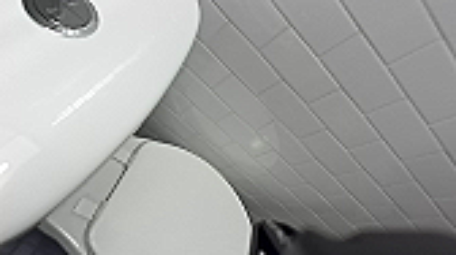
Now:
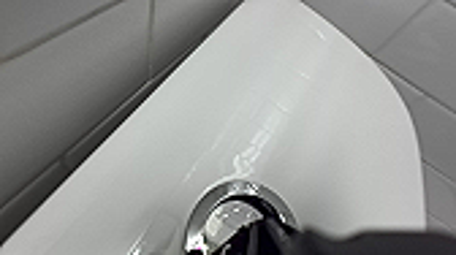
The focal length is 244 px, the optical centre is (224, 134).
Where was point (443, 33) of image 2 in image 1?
out of view
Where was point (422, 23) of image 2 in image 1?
out of view
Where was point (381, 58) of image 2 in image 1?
out of view
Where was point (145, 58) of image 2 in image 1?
out of view
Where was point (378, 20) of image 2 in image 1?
out of view
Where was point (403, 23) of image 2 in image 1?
out of view
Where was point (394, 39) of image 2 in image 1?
out of view
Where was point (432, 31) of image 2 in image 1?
out of view
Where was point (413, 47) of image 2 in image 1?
out of view
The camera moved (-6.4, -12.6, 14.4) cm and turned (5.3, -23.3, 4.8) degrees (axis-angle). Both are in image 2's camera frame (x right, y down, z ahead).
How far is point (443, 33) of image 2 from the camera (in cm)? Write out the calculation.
Match in image 1: out of view, so can't triangulate
Depth by eye ≈ 23.3 cm
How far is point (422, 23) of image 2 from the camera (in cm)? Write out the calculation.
Match in image 1: out of view, so can't triangulate
Depth by eye ≈ 23.6 cm
